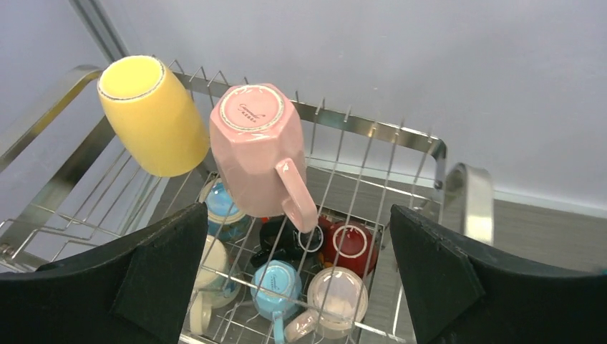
After a horizontal flip of the image, would the yellow mug at (152, 115) sit on the right side of the pink mug at (255, 132)? yes
Listing them left to right as the camera sees them, which should I name first, the yellow mug at (152, 115) or the pink mug at (255, 132)? the yellow mug
If someone denied that the red mug at (359, 246) is farther from the camera than the yellow mug at (152, 115), would they be wrong or right? wrong
